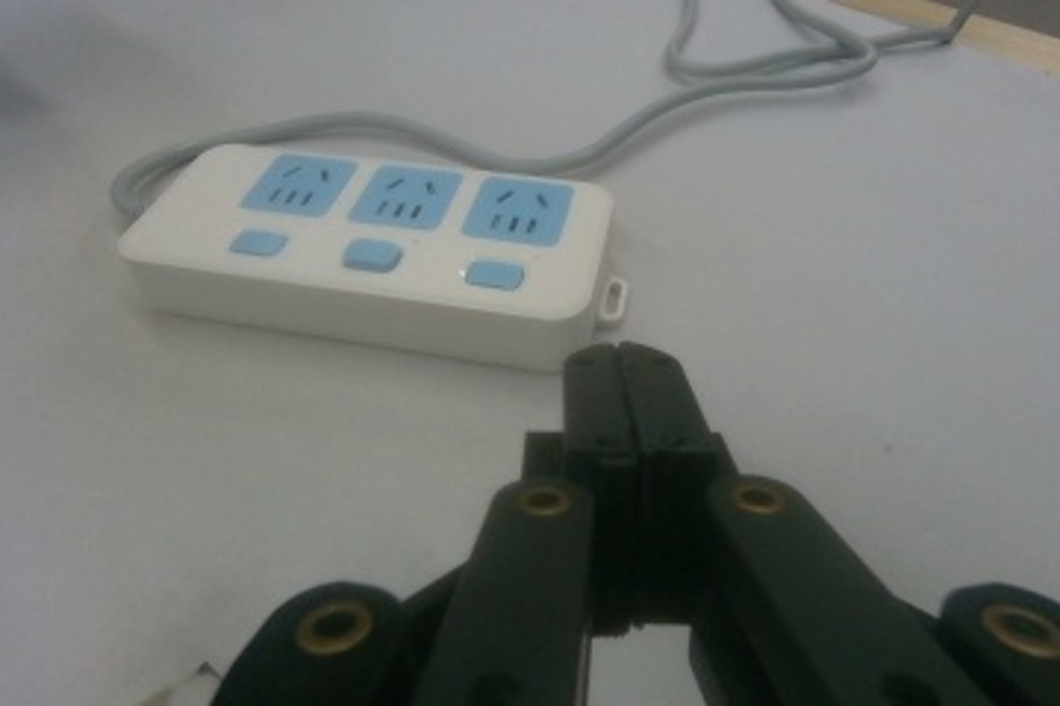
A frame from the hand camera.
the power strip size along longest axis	7.0 in
